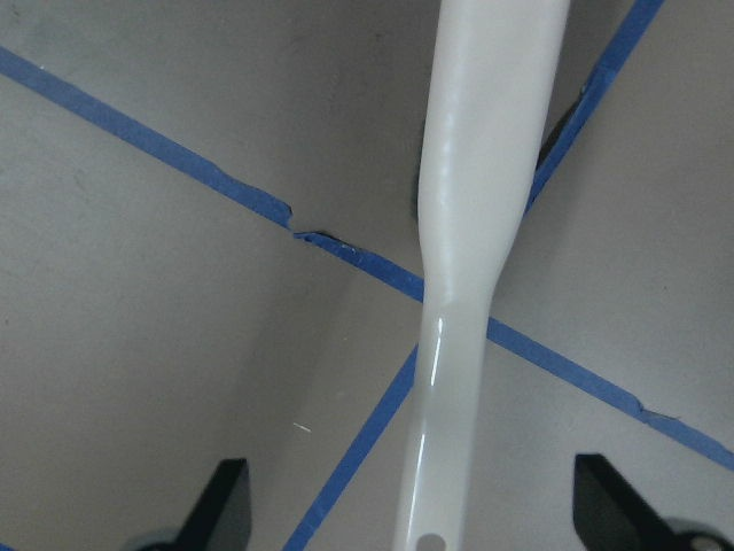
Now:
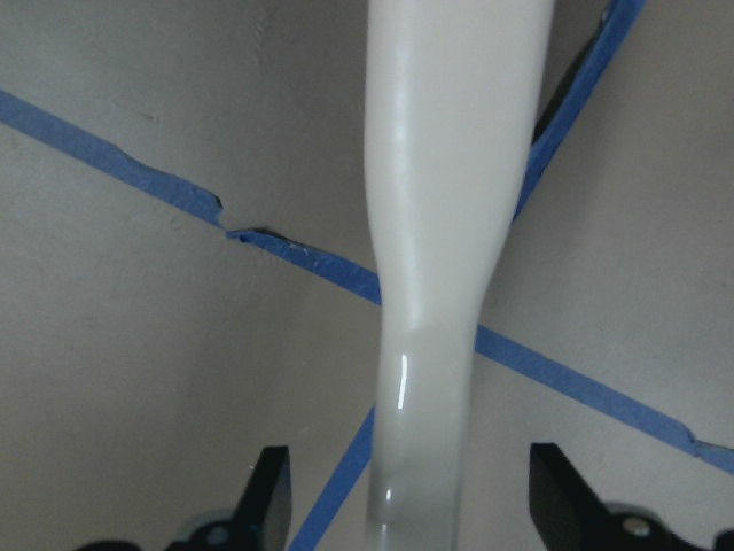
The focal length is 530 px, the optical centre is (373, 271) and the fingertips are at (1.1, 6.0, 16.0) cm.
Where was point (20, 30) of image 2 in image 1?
[150, 75]
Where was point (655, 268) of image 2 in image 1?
[615, 273]
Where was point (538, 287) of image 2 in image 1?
[529, 285]
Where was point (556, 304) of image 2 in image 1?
[542, 299]
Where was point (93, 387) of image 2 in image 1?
[173, 353]
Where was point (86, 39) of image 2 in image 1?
[200, 84]
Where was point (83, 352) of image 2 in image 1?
[168, 325]
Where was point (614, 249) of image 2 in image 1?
[586, 258]
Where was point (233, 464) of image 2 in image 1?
[279, 420]
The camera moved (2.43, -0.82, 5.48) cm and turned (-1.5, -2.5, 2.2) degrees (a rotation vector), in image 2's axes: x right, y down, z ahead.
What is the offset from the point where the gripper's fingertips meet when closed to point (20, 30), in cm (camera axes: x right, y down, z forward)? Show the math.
Match in image 1: (150, 75)
Lens distortion: small
With the camera's turn undone = (150, 75) rotated by (1.5, 2.5, -2.2) degrees = (167, 71)
Parallax in x = 167 − 20 = 147 px
Pixels from centre = 167 − 373 = -206 px
Depth = (focal length × move right − pixels from centre × move ahead) ÷ parallax = (530 × 2.43 − (-206) × 5.48) ÷ 147 = (1287.9 − (-1128.88)) ÷ 147 = 2416.78 ÷ 147 = 16.4 cm
Right of the camera = (x − centre x) × depth ÷ focal length = (20 − 373) × 16.4 ÷ 530 = -10.9 cm
Down from the camera = (y − centre y) × depth ÷ focal length = (30 − 271) × 16.4 ÷ 530 = -7.5 cm
Offset = (right, down, depth) − fingertips = (-10.9, -7.5, 16.4) − (1.1, 6.0, 16.0) = (-12.0, -13.5, 0.4) cm
Between the fingers? no
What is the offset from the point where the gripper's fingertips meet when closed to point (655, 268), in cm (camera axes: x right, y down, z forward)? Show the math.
Match in image 1: (615, 273)
Lens distortion: small, but the shift is too small to rely on once the turn is undone
Estimated depth ≈ 18.0 cm
Right of the camera = (x − centre x) × depth ÷ focal length = (655 − 373) × 18.0 ÷ 530 = 9.6 cm
Down from the camera = (y − centre y) × depth ÷ focal length = (268 − 271) × 18.0 ÷ 530 = -0.1 cm
Offset = (right, down, depth) − fingertips = (9.6, -0.1, 18.0) − (1.1, 6.0, 16.0) = (8.5, -6.1, 2.0) cm
Between the fingers? no
